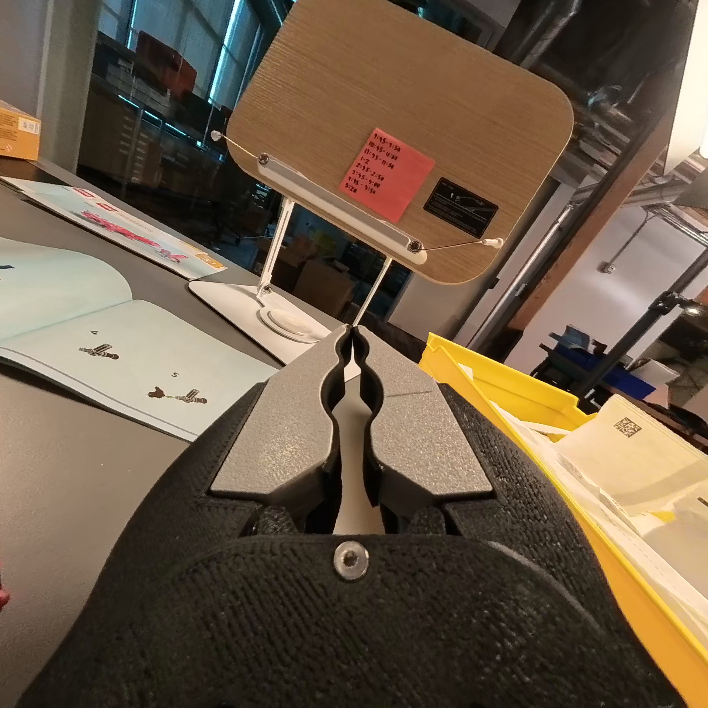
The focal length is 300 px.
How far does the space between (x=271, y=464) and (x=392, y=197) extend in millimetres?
330

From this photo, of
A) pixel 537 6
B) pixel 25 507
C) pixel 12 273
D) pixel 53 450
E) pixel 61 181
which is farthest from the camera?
pixel 537 6

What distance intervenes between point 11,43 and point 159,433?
12.358ft

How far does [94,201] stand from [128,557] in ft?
1.85

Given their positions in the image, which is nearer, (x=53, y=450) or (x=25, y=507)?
(x=25, y=507)

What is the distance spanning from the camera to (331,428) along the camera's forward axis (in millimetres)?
80

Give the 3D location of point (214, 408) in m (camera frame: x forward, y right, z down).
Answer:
(0.211, -0.099, 0.038)

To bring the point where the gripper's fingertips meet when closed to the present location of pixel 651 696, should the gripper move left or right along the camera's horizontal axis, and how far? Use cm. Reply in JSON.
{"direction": "right", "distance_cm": 4.0}

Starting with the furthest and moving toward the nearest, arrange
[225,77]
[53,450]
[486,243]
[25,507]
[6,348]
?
[225,77] > [486,243] > [6,348] > [53,450] > [25,507]

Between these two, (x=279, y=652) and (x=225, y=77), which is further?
(x=225, y=77)

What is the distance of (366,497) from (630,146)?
3.34 metres

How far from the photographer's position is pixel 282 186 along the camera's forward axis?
1.082ft

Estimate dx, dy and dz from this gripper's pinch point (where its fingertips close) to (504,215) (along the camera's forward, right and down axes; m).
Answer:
(0.163, 0.160, -0.133)

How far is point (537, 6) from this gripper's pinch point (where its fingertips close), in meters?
3.29

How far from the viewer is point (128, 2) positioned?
2.86 meters

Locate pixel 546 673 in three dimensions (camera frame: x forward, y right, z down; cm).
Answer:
(3.9, 2.5, 4.2)

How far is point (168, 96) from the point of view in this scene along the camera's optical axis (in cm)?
291.1

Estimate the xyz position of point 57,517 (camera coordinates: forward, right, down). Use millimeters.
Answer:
(120, -120, 66)

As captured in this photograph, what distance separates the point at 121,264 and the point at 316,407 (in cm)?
35.6

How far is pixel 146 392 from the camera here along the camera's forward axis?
0.19 meters

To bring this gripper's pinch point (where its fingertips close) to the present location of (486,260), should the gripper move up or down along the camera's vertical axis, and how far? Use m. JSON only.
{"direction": "up", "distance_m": 0.086}

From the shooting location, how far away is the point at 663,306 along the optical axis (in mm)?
520

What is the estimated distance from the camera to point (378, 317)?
418.9 centimetres

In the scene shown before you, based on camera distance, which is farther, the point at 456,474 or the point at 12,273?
the point at 12,273

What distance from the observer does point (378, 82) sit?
0.33 metres

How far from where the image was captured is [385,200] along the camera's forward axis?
327mm

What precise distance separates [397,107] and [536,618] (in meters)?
0.42
